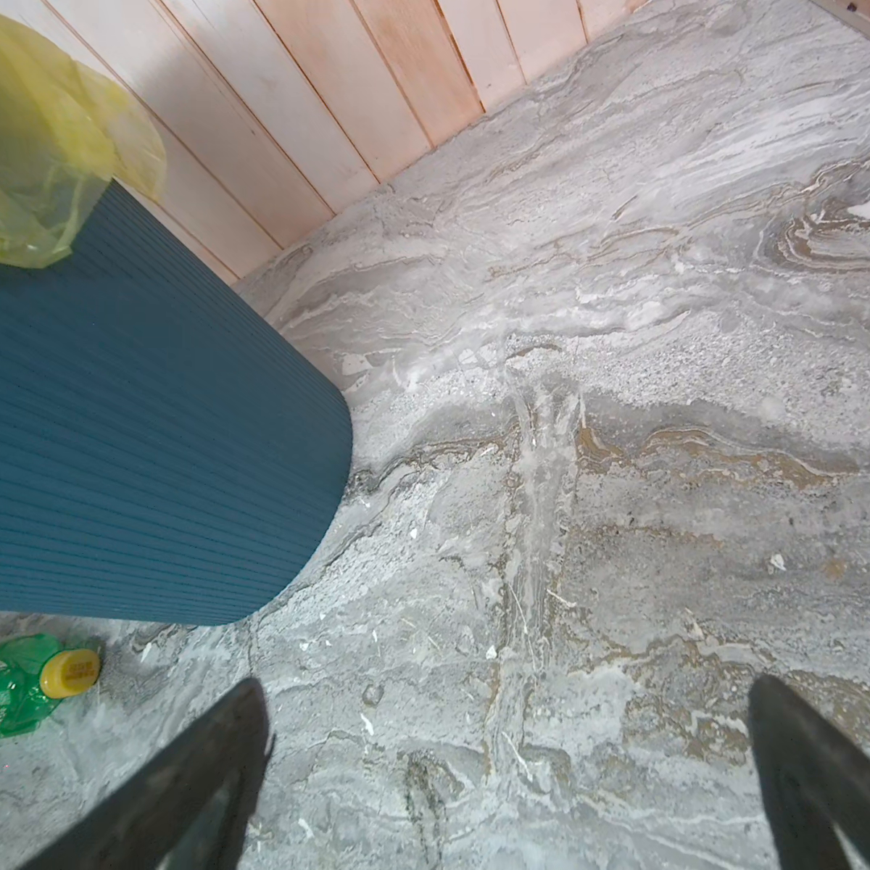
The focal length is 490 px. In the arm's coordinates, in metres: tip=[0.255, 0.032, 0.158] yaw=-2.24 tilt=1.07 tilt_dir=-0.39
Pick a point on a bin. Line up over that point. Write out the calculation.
Bin: at (69, 452)
Spot straight below the gripper: (653, 719)
Offset right in the image ≈ -0.193 m
Offset up in the image ≈ 0.092 m
Image right, in the arm's axes = (cos(yaw), sin(yaw)) = (cos(-2.24), sin(-2.24)) = (-0.620, -0.784)
Image up, in the arm's axes = (-sin(yaw), cos(yaw)) = (0.784, -0.620)
Move = offset right · image right + offset up · image up = -0.193 · (-0.620, -0.784) + 0.092 · (0.784, -0.620) = (0.192, 0.094) m
New position = tip + move = (0.255, 0.032) + (0.192, 0.094) = (0.447, 0.126) m
Length of the move = √(0.192² + 0.094²) = 0.214 m
Lined up to begin with (within 0.02 m)? 0.214 ≥ 0.02, so no
